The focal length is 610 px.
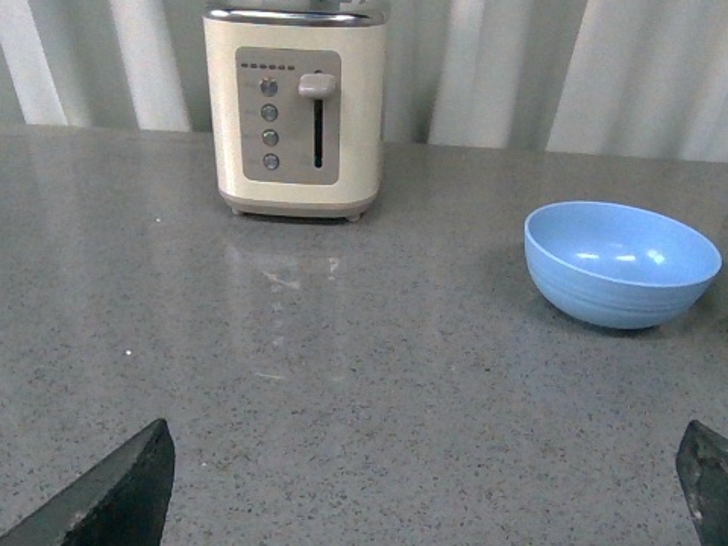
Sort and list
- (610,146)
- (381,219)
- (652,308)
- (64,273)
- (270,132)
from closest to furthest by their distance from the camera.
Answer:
(652,308) < (64,273) < (270,132) < (381,219) < (610,146)

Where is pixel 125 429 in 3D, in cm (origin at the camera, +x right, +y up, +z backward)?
(-12.9, -8.5, -32.0)

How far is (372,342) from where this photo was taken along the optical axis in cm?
40.2

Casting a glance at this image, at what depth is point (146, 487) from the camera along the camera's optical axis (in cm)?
8.6

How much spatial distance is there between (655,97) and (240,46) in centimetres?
54.4

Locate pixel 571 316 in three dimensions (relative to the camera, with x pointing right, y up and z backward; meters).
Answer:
(0.151, -0.032, -0.439)

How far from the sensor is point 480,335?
1.355 feet

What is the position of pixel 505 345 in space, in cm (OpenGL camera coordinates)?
(9.5, -4.9, -40.5)

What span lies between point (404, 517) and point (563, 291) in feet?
0.648

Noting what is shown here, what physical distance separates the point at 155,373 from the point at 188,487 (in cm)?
9.7

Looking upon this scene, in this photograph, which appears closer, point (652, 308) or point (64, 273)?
point (652, 308)

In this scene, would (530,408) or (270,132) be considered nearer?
(530,408)

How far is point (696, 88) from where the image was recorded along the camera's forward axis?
771mm

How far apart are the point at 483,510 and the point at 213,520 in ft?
0.417

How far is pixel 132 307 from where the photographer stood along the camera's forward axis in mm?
430

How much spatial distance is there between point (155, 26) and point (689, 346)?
0.676 m

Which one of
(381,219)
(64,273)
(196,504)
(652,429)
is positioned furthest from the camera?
(381,219)

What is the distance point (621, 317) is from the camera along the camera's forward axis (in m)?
0.394

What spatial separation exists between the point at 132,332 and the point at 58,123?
537 mm

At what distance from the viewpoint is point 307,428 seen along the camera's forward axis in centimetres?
32.7

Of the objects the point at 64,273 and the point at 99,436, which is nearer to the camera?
the point at 99,436

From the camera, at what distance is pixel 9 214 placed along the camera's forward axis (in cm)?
57.0

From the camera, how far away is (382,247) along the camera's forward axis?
529mm
